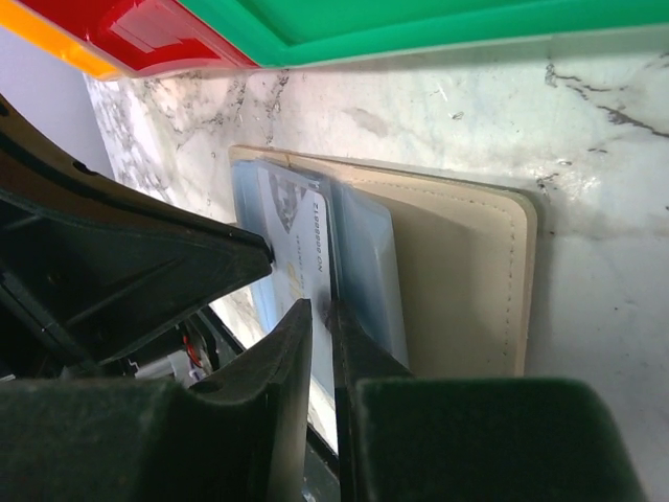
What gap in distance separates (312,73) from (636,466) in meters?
0.134

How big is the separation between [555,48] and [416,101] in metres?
0.035

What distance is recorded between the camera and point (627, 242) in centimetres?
7.3

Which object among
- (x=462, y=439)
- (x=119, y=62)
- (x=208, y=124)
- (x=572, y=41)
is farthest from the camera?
(x=208, y=124)

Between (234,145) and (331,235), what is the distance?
92mm

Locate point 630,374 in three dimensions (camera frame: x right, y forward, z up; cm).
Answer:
(5.8, 8.0, -2.4)

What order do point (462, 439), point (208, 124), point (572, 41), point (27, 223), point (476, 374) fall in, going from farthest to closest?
point (208, 124) → point (27, 223) → point (476, 374) → point (572, 41) → point (462, 439)

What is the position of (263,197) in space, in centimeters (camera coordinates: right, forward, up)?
(-3.1, 17.7, 2.4)

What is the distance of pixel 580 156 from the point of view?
75mm

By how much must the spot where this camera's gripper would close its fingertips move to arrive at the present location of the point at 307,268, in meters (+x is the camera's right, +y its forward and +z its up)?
(-0.005, 0.005, 0.014)

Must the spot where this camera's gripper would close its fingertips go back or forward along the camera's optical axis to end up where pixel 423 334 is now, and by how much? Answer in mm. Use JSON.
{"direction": "back", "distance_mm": 26}

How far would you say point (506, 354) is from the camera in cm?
10.1

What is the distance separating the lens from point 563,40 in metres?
0.071

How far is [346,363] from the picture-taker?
8.6 centimetres

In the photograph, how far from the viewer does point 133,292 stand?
0.529ft

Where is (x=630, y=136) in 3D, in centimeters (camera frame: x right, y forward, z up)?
(4.9, 6.7, 1.9)

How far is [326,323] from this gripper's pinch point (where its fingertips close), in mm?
6

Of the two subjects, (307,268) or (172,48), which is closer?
(172,48)

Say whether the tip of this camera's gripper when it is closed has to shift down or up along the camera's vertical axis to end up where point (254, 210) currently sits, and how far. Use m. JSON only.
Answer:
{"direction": "up", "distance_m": 0.039}

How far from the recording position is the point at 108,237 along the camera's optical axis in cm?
14.8

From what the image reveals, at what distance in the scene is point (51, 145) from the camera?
6.14 inches

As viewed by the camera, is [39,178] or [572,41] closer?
[572,41]

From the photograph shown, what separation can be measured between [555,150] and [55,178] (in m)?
0.159

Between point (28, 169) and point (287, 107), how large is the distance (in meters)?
0.091

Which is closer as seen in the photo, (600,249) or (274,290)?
(600,249)

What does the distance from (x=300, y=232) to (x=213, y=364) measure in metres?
0.305

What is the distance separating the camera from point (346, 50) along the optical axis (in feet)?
0.215
